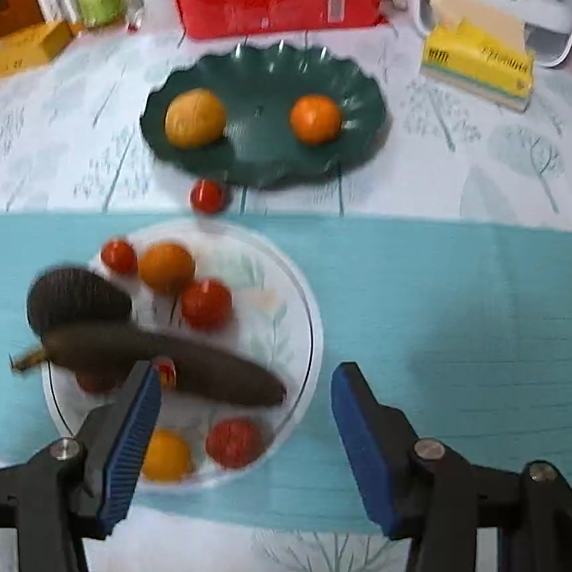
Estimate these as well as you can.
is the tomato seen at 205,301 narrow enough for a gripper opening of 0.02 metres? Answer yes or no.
No.
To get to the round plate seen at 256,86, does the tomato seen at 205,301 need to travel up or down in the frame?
Up.
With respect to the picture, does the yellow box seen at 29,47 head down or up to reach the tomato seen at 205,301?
Down.
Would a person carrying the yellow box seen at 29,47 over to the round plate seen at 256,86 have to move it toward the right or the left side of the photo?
Right.
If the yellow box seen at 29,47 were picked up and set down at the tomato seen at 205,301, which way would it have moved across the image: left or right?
Right.
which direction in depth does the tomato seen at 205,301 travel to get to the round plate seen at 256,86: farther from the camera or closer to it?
Farther.
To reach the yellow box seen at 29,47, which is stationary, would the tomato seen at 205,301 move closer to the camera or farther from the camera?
Farther.
